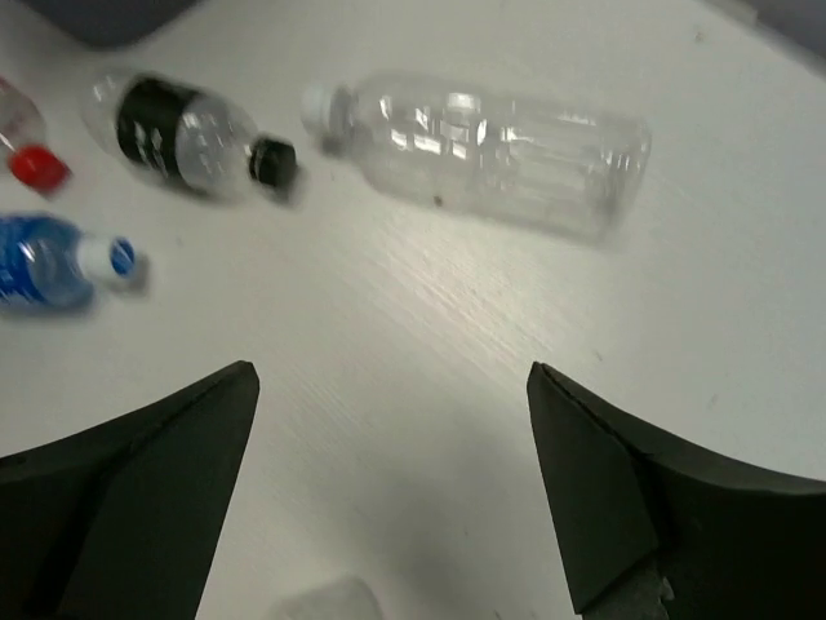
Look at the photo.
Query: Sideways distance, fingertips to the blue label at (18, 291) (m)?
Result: 0.25 left
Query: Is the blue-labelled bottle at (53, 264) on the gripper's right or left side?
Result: left
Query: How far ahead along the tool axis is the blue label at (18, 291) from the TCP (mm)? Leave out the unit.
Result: 131
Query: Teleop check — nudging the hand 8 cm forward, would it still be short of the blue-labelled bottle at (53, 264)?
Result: Yes
